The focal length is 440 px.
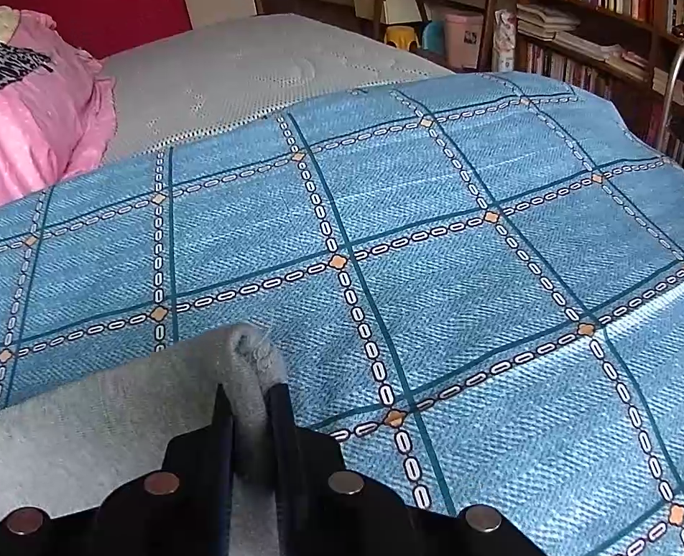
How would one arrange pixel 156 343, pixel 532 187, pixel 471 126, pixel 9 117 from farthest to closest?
pixel 9 117 > pixel 471 126 > pixel 532 187 > pixel 156 343

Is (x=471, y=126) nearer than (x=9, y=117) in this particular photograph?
Yes

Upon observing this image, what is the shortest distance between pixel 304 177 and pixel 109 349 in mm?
212

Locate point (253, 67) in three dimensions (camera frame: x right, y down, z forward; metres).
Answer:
(-0.267, -0.701, 1.333)

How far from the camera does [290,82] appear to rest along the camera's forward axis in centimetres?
116.7

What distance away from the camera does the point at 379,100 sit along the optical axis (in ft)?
1.50

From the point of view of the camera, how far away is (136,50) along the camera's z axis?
1.93m

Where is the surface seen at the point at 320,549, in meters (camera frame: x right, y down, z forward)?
(-0.002, 0.047, 0.067)

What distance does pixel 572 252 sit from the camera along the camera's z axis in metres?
0.30

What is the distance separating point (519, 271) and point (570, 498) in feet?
0.51

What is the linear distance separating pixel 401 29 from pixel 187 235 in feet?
10.14

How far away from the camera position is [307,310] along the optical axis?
0.925ft

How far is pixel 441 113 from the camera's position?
0.43m

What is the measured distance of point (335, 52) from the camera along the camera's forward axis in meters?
1.38

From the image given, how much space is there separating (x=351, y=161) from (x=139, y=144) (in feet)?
2.62

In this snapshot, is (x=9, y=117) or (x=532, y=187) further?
(x=9, y=117)

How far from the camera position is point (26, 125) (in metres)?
0.68

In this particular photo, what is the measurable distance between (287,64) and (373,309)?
1279mm

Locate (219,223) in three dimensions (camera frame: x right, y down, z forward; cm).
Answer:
(-9.6, -4.4, 34.0)

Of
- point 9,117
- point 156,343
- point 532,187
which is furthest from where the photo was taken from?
point 9,117

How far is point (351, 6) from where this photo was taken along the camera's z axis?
3.52 metres

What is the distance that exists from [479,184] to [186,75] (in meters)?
1.36

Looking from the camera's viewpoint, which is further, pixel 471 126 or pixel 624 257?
pixel 471 126
